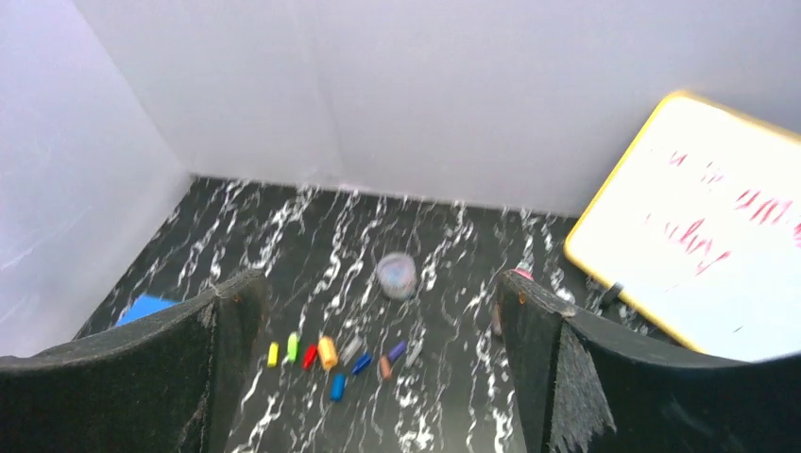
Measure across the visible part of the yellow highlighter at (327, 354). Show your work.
True size ≈ 4.7 cm
Endpoints: (321, 337), (332, 367)
Size in pixels = √((332 - 321)² + (367 - 337)²) = 32 px
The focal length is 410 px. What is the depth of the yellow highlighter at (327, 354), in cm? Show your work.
Depth = focal length × true size / size in pixels = 410 × 4.7 / 32 = 60.2 cm
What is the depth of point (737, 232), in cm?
51.4
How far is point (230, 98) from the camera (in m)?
0.752
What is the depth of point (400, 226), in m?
0.769
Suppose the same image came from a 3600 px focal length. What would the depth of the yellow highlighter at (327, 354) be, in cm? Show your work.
Depth = focal length × true size / size in pixels = 3600 × 4.7 / 32 = 528.8 cm
